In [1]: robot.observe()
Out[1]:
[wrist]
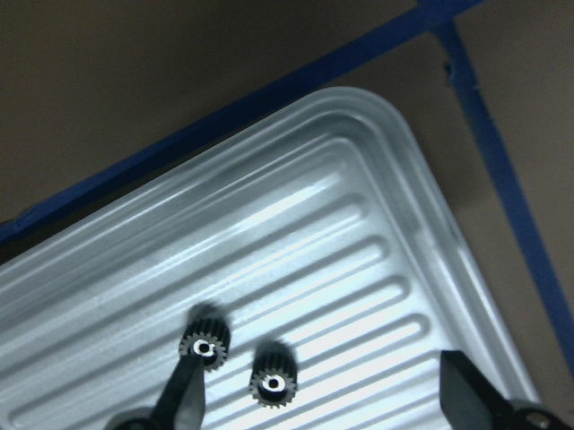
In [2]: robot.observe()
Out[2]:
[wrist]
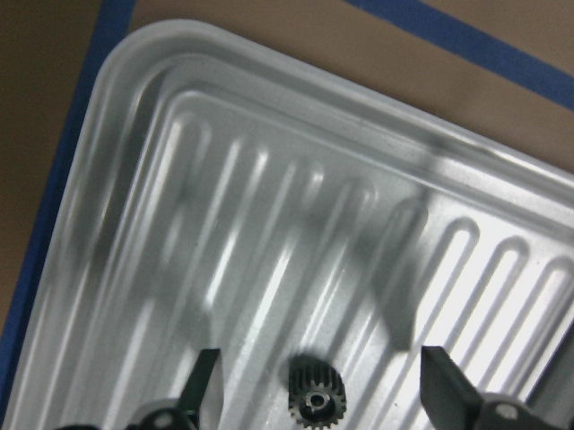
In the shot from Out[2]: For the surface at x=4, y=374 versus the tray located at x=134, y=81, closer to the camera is the tray located at x=134, y=81.
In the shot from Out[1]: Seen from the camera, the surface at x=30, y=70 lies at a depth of 17.2 cm.
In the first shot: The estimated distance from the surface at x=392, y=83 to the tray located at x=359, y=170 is 3.7 cm.
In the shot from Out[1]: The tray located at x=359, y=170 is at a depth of 17.1 cm.
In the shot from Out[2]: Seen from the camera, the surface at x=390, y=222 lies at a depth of 14.5 cm.
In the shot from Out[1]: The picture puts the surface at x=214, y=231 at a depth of 18.0 cm.
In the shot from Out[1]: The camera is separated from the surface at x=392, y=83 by 16.6 cm.
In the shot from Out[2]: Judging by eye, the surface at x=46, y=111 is 13.8 cm from the camera.
